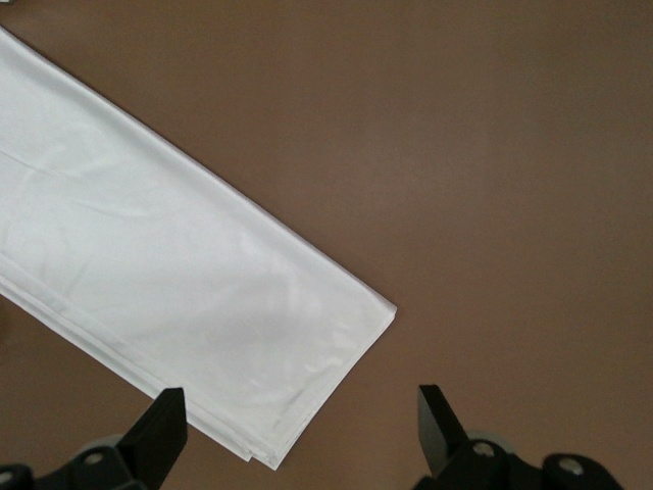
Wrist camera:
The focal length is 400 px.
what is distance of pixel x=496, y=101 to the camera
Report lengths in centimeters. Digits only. 61.2
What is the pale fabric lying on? The fabric is lying on a plain brown surface.
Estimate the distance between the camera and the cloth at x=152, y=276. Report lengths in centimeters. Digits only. 64.7
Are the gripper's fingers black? Yes, the gripper's fingers are black.
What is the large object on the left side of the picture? It is a folded white cloth.
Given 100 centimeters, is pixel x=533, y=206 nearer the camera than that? Yes.
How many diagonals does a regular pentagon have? A regular pentagon has five diagonals.
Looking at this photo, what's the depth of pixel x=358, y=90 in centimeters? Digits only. 61.5
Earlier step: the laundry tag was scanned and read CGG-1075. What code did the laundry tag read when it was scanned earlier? CGG-1075
